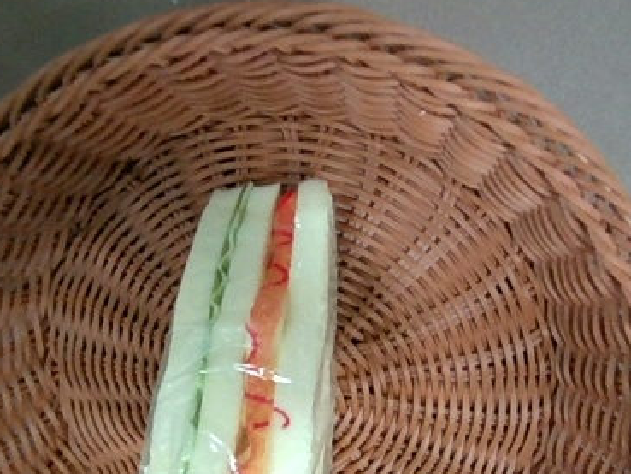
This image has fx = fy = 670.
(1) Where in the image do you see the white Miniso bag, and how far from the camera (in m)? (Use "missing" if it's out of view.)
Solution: missing
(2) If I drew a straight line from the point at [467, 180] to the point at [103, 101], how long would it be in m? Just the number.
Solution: 0.132
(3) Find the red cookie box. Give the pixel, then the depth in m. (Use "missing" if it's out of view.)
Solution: missing
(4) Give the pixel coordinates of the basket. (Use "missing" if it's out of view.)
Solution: [505, 284]
